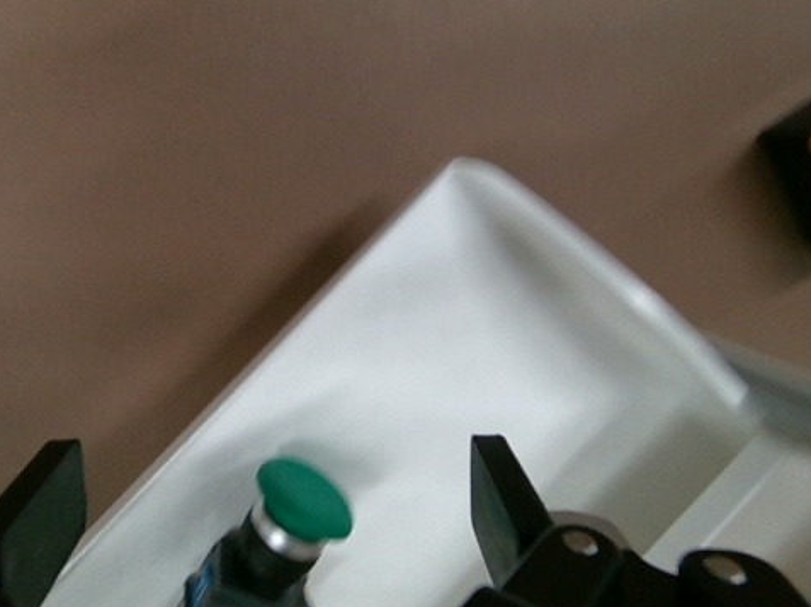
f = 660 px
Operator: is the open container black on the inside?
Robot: No, the inside of the open container is white.
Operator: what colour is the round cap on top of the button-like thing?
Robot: The round cap is green.
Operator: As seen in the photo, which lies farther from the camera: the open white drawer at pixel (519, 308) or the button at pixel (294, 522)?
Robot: open white drawer
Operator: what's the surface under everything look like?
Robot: It's a plain brown surface, with some soft shadows on it.
